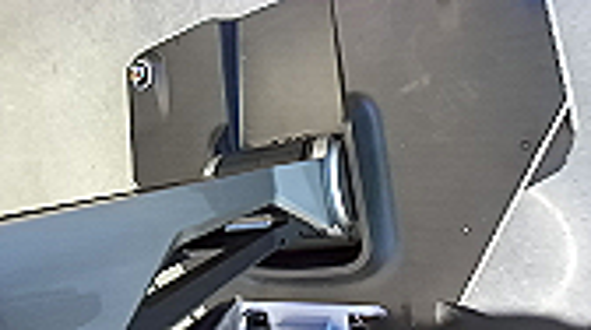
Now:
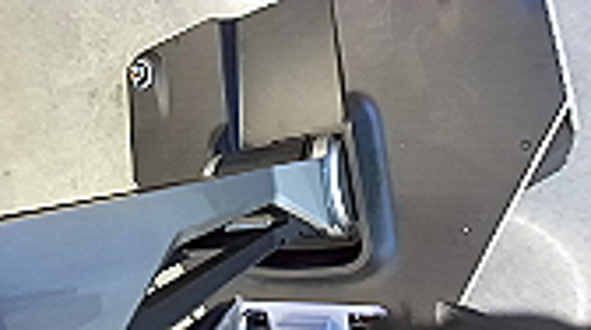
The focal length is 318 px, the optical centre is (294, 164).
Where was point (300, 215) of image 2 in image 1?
[300, 216]
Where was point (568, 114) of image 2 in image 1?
[568, 114]
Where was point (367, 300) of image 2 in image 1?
[367, 300]
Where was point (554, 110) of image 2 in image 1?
[553, 110]
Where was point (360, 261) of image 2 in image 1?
[360, 261]
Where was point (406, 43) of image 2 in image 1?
[406, 44]
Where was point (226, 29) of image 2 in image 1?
[227, 30]
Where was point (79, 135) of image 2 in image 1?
[78, 135]
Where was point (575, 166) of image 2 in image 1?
[575, 166]
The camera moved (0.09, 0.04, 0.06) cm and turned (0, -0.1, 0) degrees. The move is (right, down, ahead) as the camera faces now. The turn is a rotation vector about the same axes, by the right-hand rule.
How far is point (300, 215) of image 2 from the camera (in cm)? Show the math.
Match in image 1: (300, 216)
Lens distortion: small
Corrected for the turn = (300, 216) rotated by (0, 0.1, 0) degrees = (301, 216)
Shift in x = 301 - 300 = 1 px, too small to triangulate
Depth ≈ 29.0 cm
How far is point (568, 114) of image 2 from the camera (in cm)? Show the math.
Match in image 1: (568, 114)
Lens distortion: small
Corrected for the turn = (568, 114) rotated by (0, 0.1, 0) degrees = (569, 114)
Shift in x = 569 - 568 = 1 px, too small to triangulate
Depth ≈ 32.1 cm
